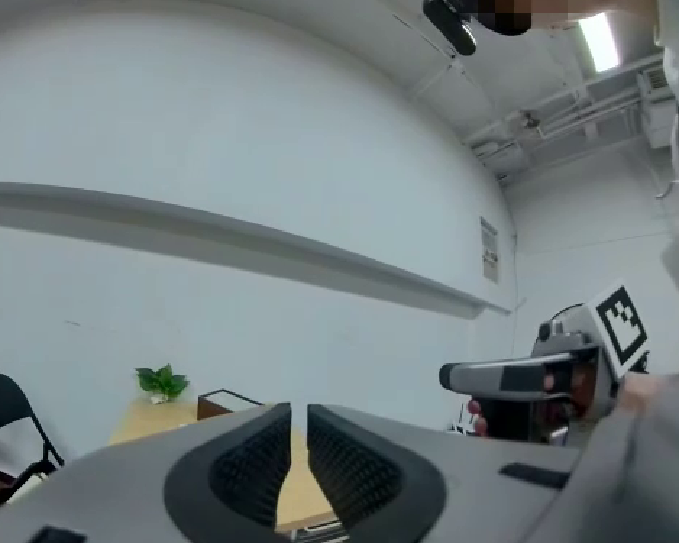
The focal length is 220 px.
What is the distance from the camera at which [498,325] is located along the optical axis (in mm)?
2231

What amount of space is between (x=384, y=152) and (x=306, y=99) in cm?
55.4

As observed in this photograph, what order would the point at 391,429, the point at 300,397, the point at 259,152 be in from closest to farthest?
the point at 391,429
the point at 259,152
the point at 300,397

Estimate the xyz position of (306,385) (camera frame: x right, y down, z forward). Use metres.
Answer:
(-0.152, 0.560, 0.970)

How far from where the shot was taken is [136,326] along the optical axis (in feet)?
2.044

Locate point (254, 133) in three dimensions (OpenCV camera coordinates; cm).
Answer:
(-35.9, -62.7, 85.9)

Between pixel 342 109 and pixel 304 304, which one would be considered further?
pixel 342 109

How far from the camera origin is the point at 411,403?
1.355 m

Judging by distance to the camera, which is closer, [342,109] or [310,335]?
[310,335]

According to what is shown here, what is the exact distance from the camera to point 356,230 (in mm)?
1071

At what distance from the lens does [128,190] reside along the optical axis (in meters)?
0.552

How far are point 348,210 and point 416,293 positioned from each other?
0.774 m

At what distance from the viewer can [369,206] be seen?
1.150 metres

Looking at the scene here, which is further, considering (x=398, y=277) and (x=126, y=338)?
(x=398, y=277)

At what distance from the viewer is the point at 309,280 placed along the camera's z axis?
1.060 meters

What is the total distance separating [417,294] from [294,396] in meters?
1.032

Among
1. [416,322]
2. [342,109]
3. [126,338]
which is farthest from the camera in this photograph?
[416,322]

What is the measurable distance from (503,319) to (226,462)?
3057 mm

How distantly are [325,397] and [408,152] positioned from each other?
5.382ft

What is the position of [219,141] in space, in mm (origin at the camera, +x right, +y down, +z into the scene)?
(-478, -562, 769)

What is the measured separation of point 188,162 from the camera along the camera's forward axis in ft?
2.264

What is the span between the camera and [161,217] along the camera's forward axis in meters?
0.734

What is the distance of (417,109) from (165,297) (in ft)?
7.448
